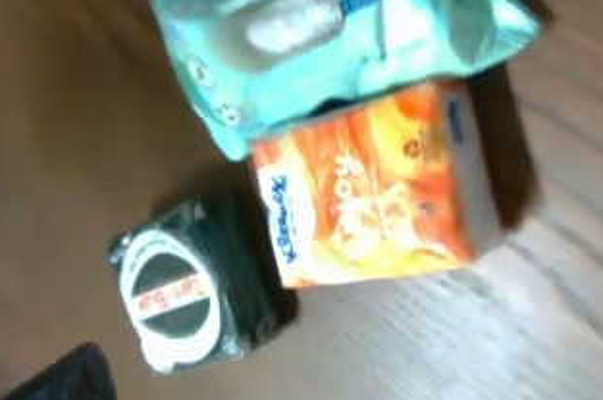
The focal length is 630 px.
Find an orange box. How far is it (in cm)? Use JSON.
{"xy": [374, 202], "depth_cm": 18.5}
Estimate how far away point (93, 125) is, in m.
0.301
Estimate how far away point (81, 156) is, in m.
0.311
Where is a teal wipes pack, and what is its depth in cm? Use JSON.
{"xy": [324, 2], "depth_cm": 18.1}
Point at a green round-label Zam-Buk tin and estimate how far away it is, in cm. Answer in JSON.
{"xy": [189, 299], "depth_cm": 24.6}
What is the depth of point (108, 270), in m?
0.313
